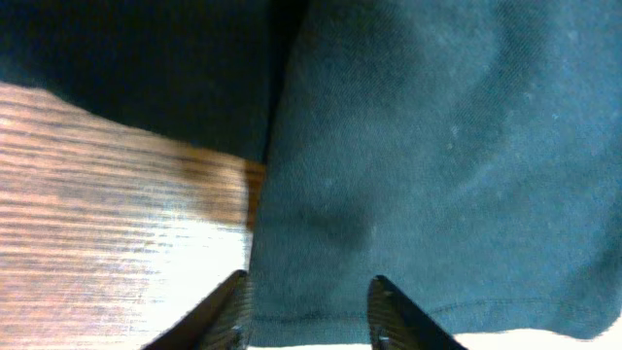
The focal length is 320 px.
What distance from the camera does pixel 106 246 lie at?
0.351ft

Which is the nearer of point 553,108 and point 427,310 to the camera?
point 553,108

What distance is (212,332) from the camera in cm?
6.1

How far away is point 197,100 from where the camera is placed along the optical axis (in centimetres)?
9.5

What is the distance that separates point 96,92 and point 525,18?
0.134 meters

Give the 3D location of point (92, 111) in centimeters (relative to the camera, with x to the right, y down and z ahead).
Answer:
(-6.5, -1.9, 9.2)

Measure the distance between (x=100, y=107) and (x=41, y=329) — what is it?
8.7 cm

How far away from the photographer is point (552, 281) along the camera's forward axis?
0.476 ft

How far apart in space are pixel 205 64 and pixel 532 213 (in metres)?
0.136

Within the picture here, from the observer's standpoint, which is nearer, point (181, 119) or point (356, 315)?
point (181, 119)

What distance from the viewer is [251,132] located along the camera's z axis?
100mm

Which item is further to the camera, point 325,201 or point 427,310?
point 427,310

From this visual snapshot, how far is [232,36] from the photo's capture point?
90 millimetres

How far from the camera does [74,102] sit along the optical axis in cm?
9.1

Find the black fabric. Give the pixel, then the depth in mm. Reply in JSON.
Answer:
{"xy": [437, 146], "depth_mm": 110}

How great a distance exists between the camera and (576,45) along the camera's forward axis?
4.17 inches

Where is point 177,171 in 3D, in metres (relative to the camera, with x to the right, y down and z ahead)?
(-0.044, -0.001, 0.102)

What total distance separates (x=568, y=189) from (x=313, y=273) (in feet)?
0.358
